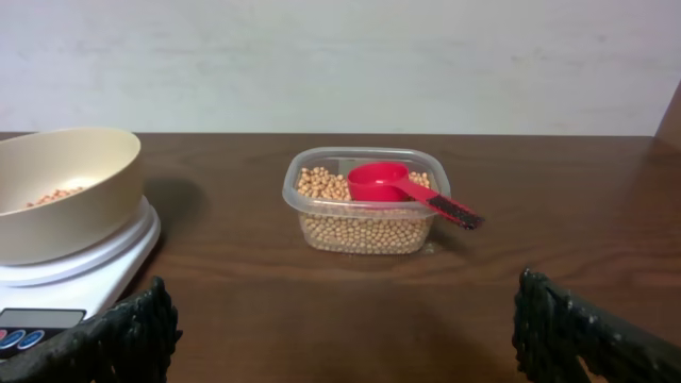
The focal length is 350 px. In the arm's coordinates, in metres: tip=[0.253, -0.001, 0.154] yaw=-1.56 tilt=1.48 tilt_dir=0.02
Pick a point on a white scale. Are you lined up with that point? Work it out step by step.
White scale: pixel (57, 292)
Going straight down, the gripper lands: below the picture
Offset right in the picture ≈ -0.238 m
Offset up in the picture ≈ 0.140 m
Picture right, in the arm's axes = (cos(yaw), sin(yaw)) = (cos(-1.56), sin(-1.56)) = (0.011, -1.000)
Picture up, in the arm's axes = (-sin(yaw), cos(yaw)) = (1.000, 0.011)
Move = offset right × picture right + offset up × picture up = -0.238 × (0.011, -1.000) + 0.140 × (1.000, 0.011) = (0.137, 0.240) m
Target = tip + move = (0.253, -0.001) + (0.137, 0.240) = (0.390, 0.239) m
Distance to move = √(0.137² + 0.240²) = 0.276 m
Lined up (within 0.02 m)? 0.276 ≥ 0.02, so no
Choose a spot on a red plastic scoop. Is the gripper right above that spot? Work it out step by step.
Red plastic scoop: pixel (379, 182)
Going straight down, the gripper lands: below the picture
Offset right in the picture ≈ 0.040 m
Offset up in the picture ≈ 0.250 m
Picture right, in the arm's axes = (cos(yaw), sin(yaw)) = (cos(-1.56), sin(-1.56)) = (0.011, -1.000)
Picture up, in the arm's axes = (-sin(yaw), cos(yaw)) = (1.000, 0.011)
Move = offset right × picture right + offset up × picture up = 0.040 × (0.011, -1.000) + 0.250 × (1.000, 0.011) = (0.250, -0.037) m
Target = tip + move = (0.253, -0.001) + (0.250, -0.037) = (0.503, -0.038) m
Distance to move = √(0.250² + (-0.037)²) = 0.253 m
Lined up (within 0.02 m)? 0.253 ≥ 0.02, so no
